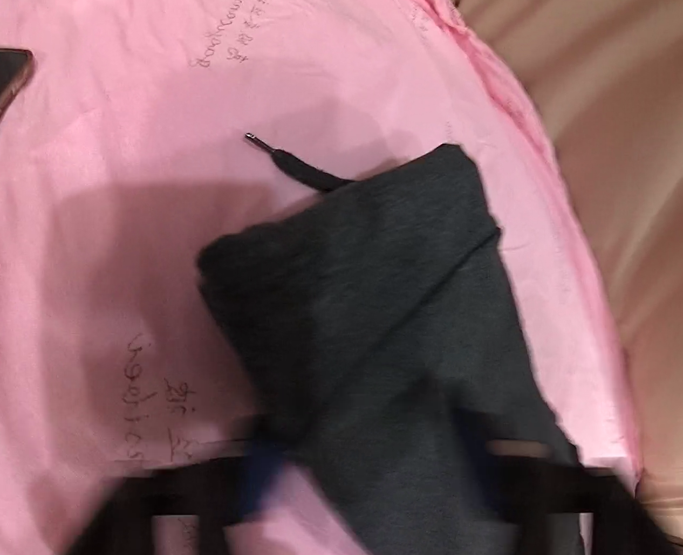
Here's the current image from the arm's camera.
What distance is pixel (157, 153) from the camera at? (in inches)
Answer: 4.3 in
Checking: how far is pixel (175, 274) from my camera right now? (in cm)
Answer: 10.5 cm
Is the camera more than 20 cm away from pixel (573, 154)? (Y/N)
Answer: Y
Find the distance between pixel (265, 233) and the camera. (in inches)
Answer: 4.9 in
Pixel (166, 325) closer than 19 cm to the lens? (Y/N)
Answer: Y
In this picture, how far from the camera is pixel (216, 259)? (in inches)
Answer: 4.4 in
